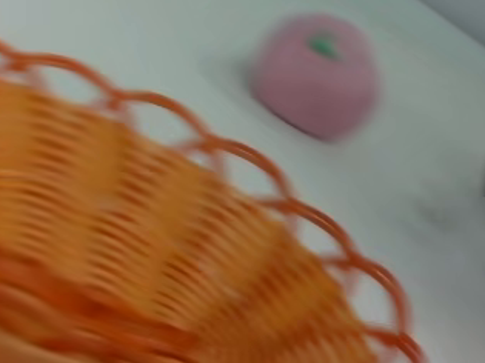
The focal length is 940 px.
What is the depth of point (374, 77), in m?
0.446
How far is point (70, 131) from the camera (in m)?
0.296
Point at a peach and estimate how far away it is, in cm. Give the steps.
Pixel: (316, 77)
Endpoints: (268, 34), (372, 116)
Size in the image = √((372 - 268)² + (116 - 34)²) = 132 px
Real size ≈ 6.4 cm
Distance = focal length × real size / size in the image = 940 × 6.4 / 132 = 45.6 cm
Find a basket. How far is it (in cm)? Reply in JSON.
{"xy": [91, 236], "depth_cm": 27.6}
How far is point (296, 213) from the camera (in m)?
0.344
